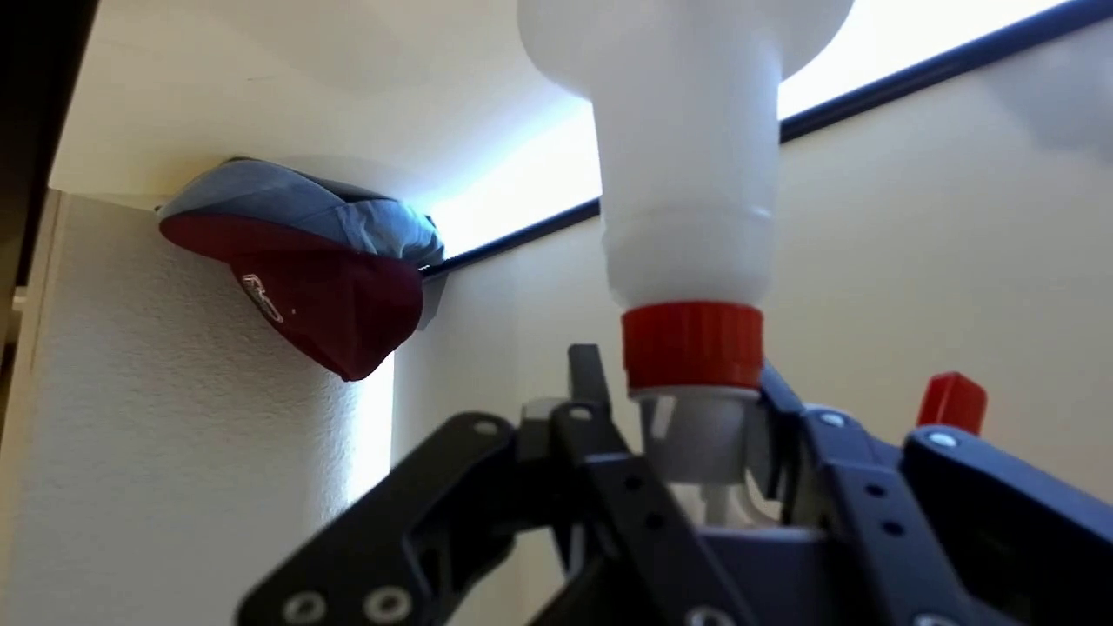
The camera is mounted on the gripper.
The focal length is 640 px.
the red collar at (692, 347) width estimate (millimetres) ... 19
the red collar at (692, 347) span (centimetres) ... 3
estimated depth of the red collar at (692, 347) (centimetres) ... 14
